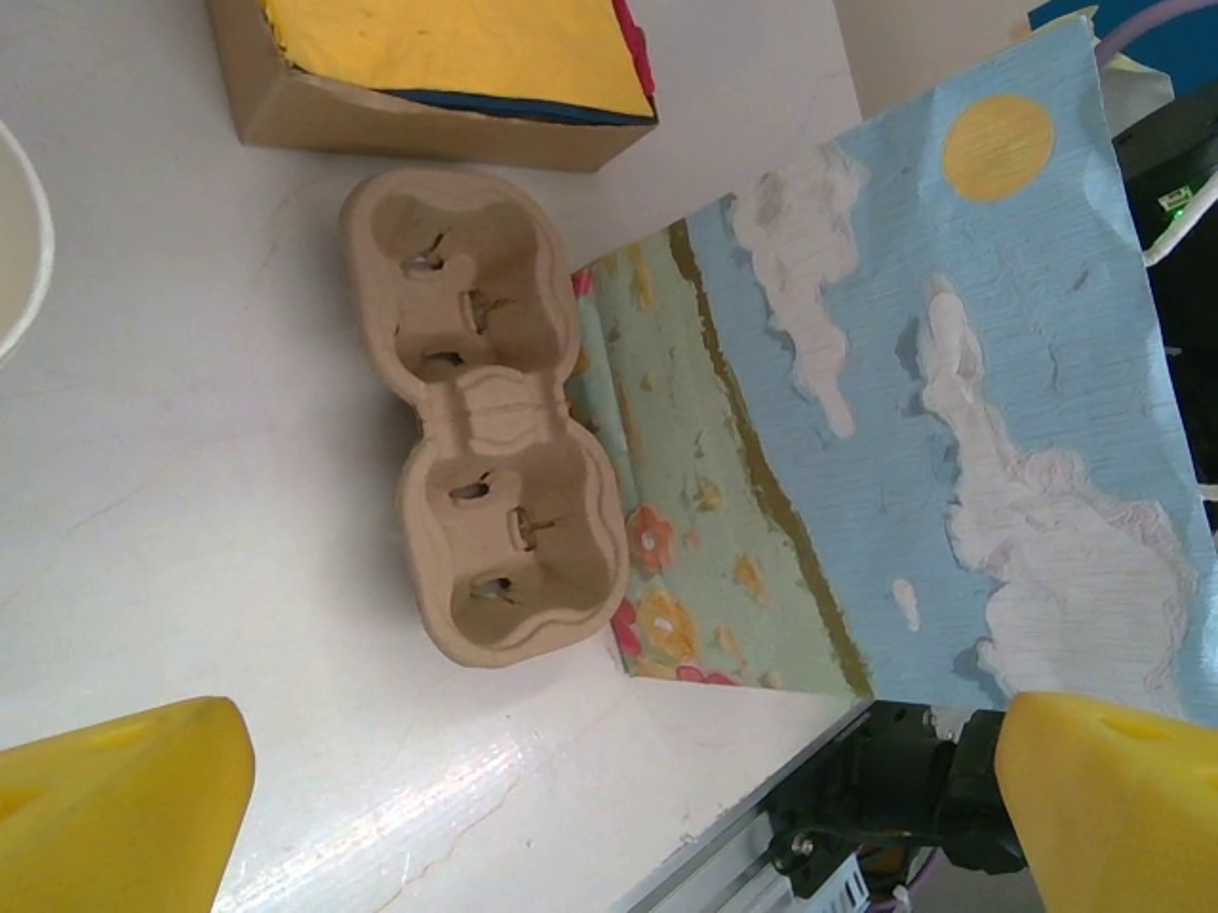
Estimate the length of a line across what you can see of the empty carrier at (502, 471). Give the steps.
True span ~ 20.9 cm
Endpoints: (439, 171), (540, 653)
Apparent span = sqrt((540 - 439)**2 + (653 - 171)**2) = 492 px
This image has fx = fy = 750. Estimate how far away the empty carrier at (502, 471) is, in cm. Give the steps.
Depth = focal length * true span / apparent span = 750 * 20.9 / 492 = 31.9 cm
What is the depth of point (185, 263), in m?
0.29
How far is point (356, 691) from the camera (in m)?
0.31
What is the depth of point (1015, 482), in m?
0.23
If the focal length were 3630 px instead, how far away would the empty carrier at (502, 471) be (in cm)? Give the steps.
Depth = focal length * true span / apparent span = 3630 * 20.9 / 492 = 154.2 cm
